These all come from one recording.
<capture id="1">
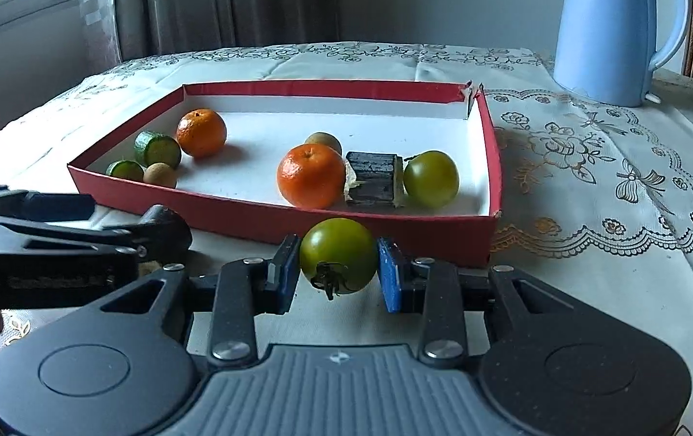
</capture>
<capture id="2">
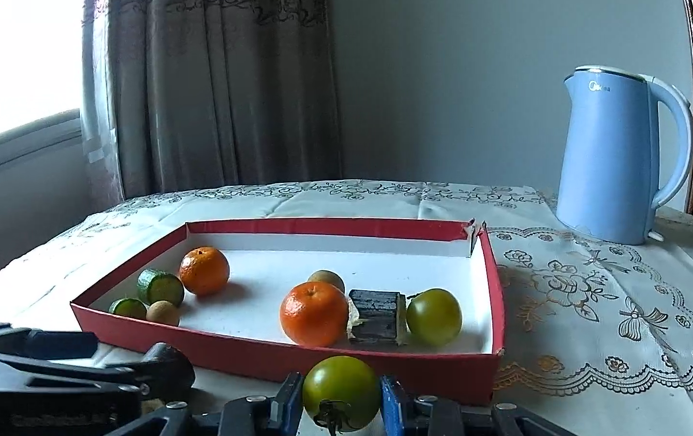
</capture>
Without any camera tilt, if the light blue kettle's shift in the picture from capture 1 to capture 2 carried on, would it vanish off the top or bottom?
Bottom
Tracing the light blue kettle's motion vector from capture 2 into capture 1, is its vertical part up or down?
Up
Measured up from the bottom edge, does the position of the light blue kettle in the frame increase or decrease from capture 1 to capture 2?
Decrease
